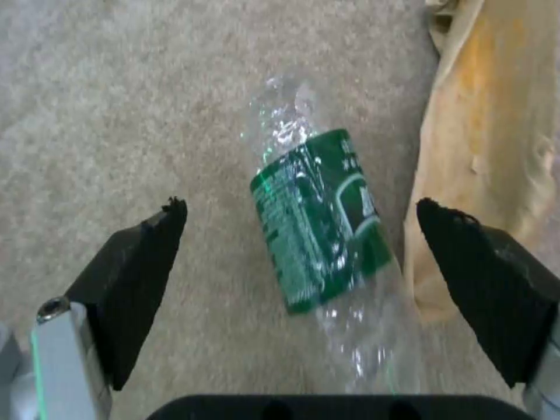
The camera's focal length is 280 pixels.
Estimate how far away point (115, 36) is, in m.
0.226
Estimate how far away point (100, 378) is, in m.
0.068
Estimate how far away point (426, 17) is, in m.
0.218
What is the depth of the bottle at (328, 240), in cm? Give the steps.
True span ≈ 5.6 cm
Opposite edges: (272, 258), (380, 224)
Span in pixels = √((380 − 272)² + (258 − 224)²) = 113 px
Depth = focal length × true span / span in pixels = 280 × 5.6 / 113 = 13.9 cm
